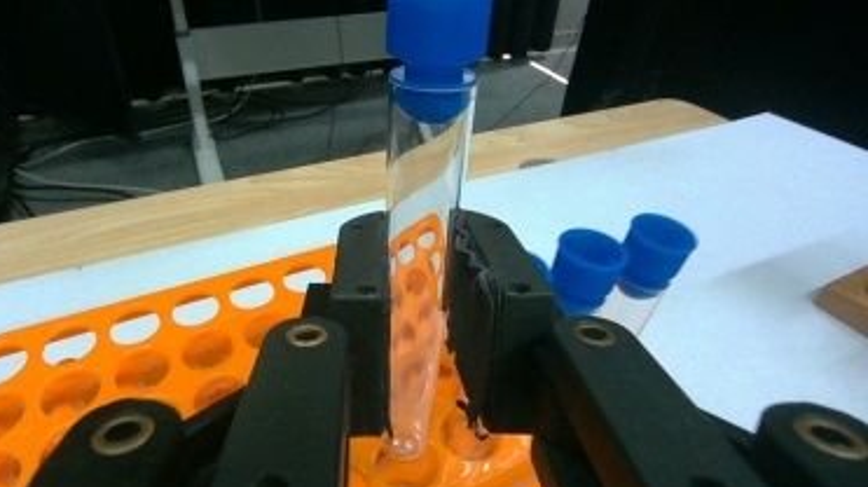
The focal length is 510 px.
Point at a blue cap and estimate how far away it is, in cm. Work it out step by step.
Position in the image: (590, 256)
Opposite edges: (553, 271), (618, 271)
Size in pixels = 618 - 553 = 65 px
Real size ≈ 1.5 cm
Distance from the camera = focal length · real size / size in pixels = 510 · 1.5 / 65 = 11.8 cm
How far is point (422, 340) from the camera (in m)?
0.094
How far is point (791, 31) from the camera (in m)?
0.955
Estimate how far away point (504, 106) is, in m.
2.022
